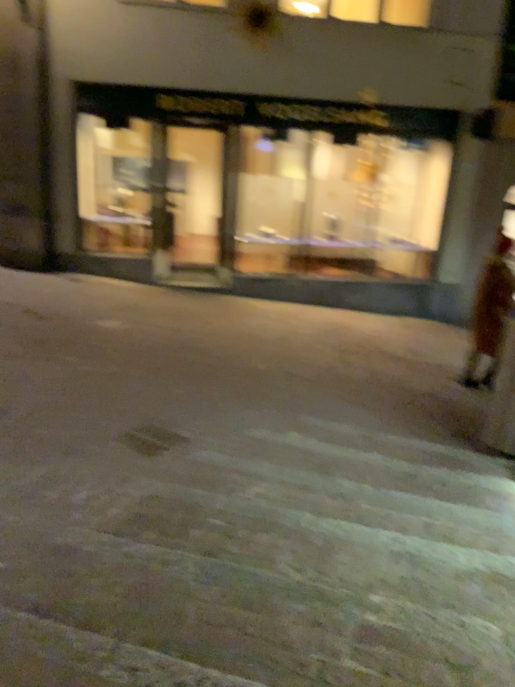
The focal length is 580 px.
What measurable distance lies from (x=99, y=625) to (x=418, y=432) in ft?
11.6

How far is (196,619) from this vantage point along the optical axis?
205cm

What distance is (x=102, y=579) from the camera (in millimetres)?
2238

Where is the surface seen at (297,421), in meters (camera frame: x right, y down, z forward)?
(0.34, 0.70, 4.71)

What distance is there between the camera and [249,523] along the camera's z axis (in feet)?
9.28

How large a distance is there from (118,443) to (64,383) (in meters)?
1.08

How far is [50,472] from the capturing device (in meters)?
3.17

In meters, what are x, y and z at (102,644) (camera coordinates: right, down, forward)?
(-0.50, 0.99, 1.86)

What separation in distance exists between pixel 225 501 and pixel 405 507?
1.02m

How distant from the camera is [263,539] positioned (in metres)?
2.67

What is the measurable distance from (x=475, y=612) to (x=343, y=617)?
1.75 feet

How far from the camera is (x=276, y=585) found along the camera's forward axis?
230 cm

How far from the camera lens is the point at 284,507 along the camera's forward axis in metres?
3.06

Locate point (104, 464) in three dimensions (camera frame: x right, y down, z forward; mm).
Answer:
(-886, 749, 3365)

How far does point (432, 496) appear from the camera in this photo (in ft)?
11.4

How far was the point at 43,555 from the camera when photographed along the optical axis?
237 centimetres

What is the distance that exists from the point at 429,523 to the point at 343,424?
70.1 inches
